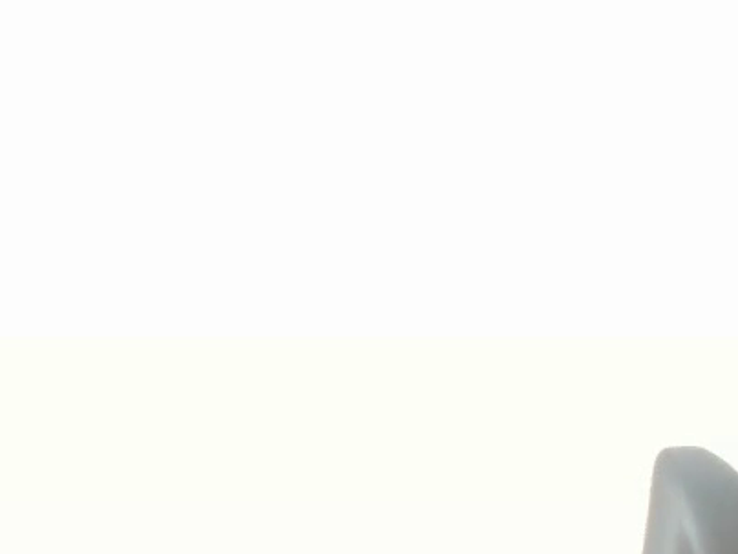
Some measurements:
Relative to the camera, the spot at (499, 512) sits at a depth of 61 cm.
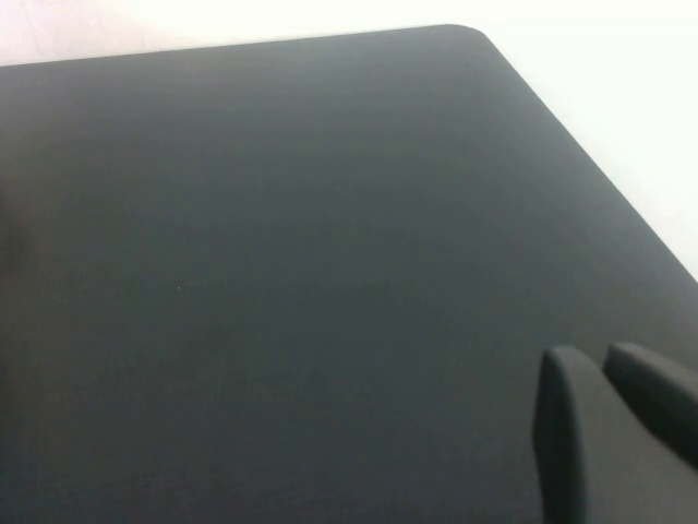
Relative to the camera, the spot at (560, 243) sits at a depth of 38 cm.
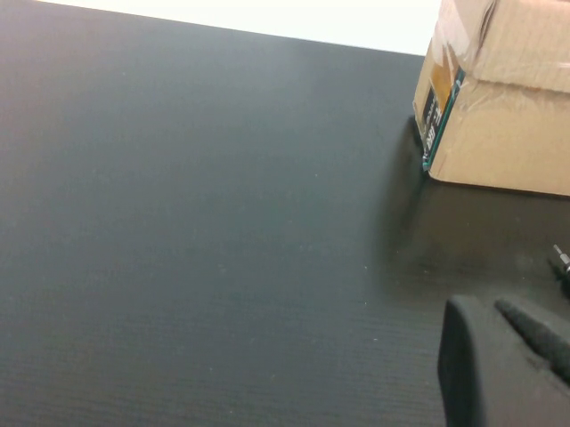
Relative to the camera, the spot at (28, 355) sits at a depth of 24 cm.
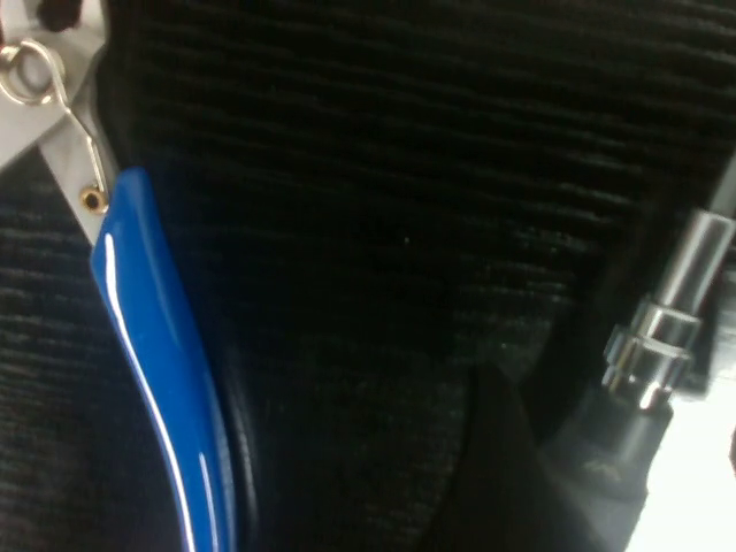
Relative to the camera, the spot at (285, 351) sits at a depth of 13 cm.
